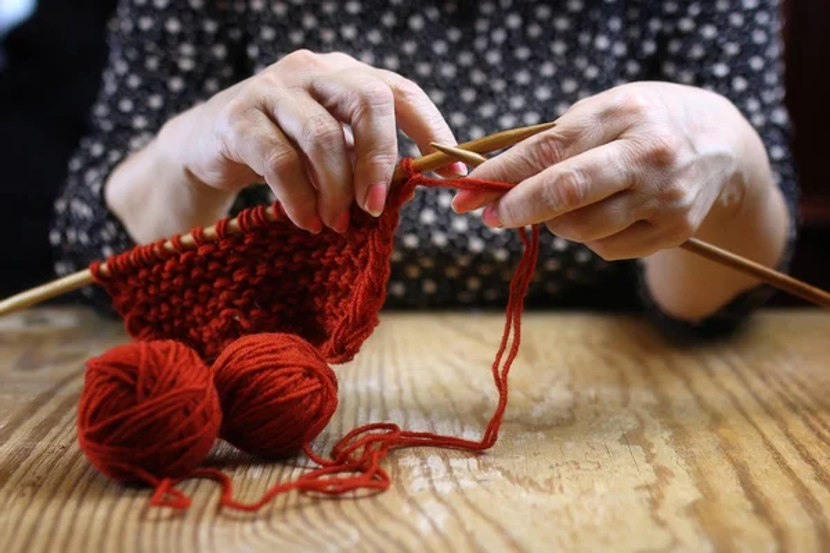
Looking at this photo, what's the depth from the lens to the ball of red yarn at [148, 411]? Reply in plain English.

About 533 millimetres.

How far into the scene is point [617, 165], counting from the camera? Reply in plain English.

It's roughly 575 millimetres from the lens.

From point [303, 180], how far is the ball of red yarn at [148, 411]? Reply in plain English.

The distance is about 134 millimetres.

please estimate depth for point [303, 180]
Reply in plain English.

The depth is 598 millimetres.

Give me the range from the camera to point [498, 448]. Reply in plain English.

596 millimetres.

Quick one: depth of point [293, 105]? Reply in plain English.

Estimated at 590 millimetres.

